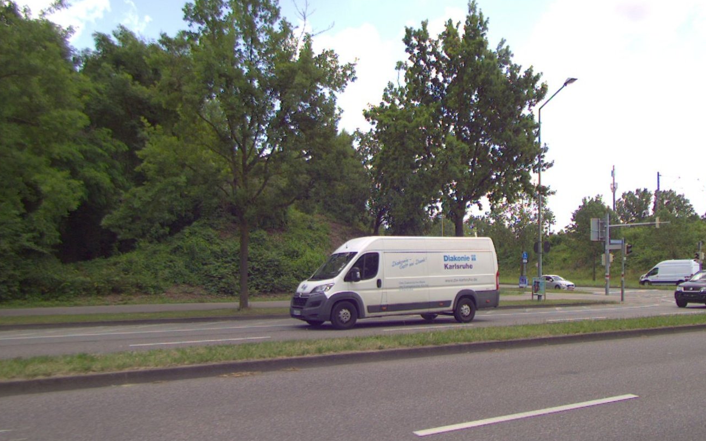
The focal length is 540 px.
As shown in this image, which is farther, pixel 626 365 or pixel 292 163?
pixel 292 163

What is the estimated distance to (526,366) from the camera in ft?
23.8

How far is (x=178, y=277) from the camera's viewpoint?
25312mm

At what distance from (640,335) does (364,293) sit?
7.01 meters

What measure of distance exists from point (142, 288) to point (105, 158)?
6.99 m

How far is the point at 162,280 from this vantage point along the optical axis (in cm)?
2437

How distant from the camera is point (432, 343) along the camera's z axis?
8437mm

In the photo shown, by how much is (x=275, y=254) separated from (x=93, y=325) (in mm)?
14254

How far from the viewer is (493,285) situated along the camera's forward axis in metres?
16.4

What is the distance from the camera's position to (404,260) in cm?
1503

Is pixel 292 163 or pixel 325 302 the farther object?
pixel 292 163

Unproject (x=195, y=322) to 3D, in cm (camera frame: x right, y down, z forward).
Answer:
(-422, 265, 1461)

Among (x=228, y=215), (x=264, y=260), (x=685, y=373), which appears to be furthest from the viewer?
(x=228, y=215)

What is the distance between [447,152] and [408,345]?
1325 cm

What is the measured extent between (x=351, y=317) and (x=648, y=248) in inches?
2655

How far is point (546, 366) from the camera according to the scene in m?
7.24

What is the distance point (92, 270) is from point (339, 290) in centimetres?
1374

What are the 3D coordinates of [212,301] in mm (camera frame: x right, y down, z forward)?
(-5453, 3034, 21133)

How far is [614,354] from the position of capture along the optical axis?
26.8 ft

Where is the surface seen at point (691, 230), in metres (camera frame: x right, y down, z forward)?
(36.74, 1.04, 56.68)

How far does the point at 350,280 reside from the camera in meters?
14.5

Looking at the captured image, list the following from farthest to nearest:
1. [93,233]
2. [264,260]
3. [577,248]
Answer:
[577,248], [93,233], [264,260]

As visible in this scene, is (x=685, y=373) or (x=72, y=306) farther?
(x=72, y=306)
